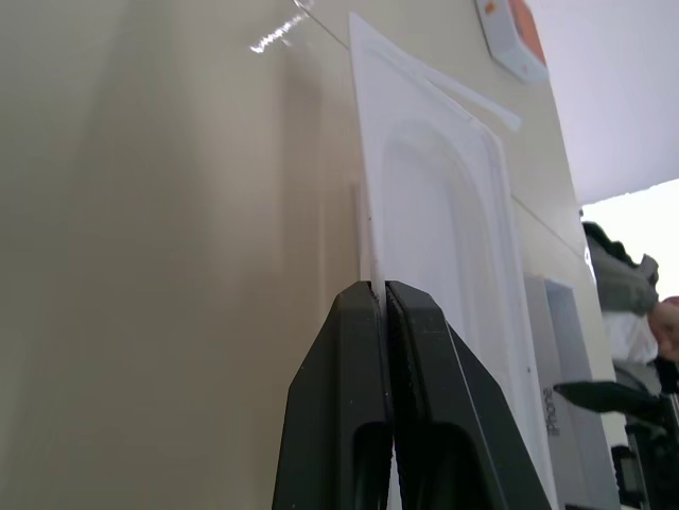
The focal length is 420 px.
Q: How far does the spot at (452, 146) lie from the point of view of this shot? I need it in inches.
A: 6.8
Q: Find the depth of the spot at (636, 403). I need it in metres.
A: 0.254
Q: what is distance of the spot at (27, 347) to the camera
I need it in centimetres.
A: 8.0
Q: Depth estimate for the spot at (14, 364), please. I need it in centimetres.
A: 7.8
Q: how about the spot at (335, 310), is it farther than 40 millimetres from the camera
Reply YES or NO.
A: YES
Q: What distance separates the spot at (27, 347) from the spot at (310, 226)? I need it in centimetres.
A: 9.2
